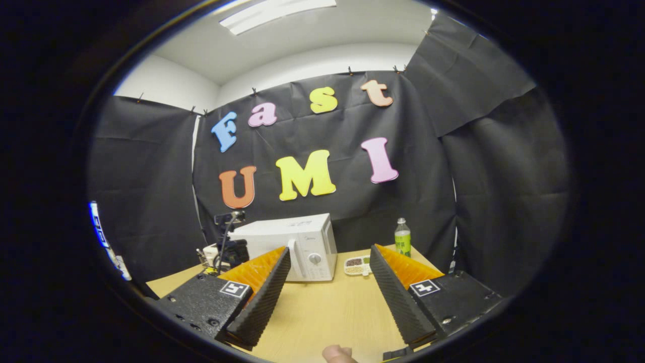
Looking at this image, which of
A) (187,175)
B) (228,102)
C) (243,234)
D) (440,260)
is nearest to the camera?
(243,234)

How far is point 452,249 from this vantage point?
0.776m

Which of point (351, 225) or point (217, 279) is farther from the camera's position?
point (351, 225)

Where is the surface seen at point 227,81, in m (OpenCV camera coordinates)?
(-1.369, -1.667, 1.527)

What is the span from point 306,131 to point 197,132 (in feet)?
3.396

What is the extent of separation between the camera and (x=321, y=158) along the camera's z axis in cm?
101.2

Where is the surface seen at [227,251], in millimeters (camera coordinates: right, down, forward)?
(-240, 188, 317)

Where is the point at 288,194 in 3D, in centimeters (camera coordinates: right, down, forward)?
(-22.3, 6.8, 101.6)

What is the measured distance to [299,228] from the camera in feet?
1.897

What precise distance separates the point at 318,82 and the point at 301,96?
0.691 feet

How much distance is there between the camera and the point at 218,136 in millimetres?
1079

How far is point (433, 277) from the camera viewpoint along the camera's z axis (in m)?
0.078

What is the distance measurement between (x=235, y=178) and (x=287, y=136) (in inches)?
20.27

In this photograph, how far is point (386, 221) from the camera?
92.0 cm

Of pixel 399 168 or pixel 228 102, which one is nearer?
pixel 399 168

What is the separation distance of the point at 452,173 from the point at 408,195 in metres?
0.367

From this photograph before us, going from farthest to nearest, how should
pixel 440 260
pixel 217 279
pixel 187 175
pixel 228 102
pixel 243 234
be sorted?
1. pixel 228 102
2. pixel 187 175
3. pixel 440 260
4. pixel 243 234
5. pixel 217 279

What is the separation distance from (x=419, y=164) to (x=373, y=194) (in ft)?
1.284

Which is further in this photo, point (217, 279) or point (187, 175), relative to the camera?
point (187, 175)

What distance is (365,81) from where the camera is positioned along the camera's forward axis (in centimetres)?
100.8

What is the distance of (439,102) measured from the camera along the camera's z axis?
27.87 inches

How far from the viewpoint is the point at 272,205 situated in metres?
1.021

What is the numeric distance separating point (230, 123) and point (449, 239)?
1.939 m
